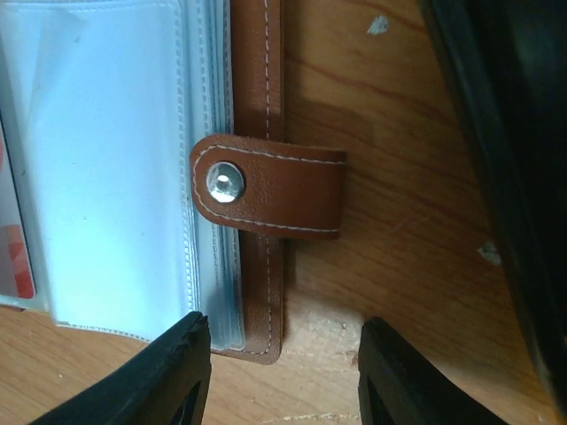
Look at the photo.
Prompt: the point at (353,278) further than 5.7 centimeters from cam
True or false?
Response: true

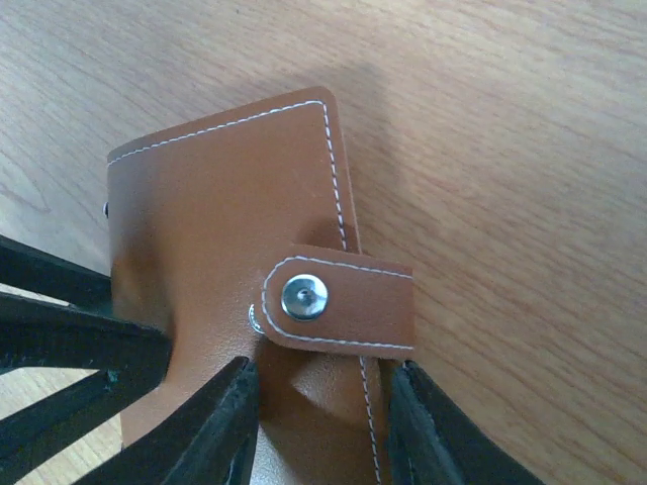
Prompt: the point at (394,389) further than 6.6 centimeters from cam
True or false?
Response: true

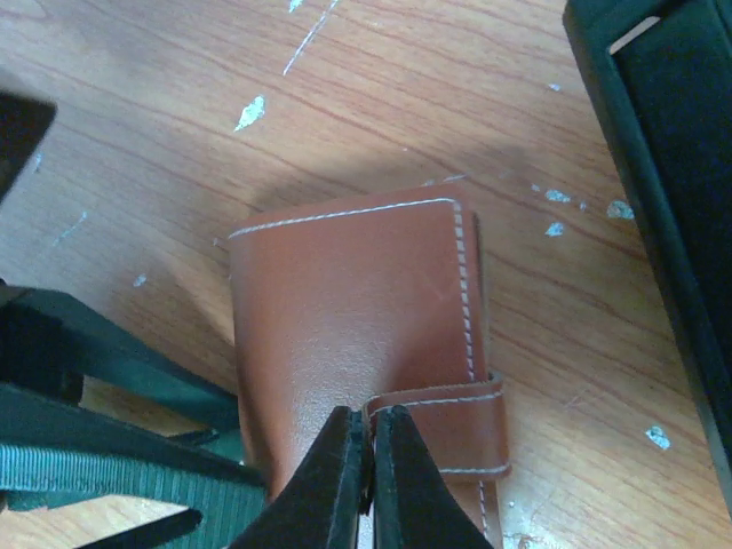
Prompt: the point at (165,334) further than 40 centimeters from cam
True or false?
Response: false

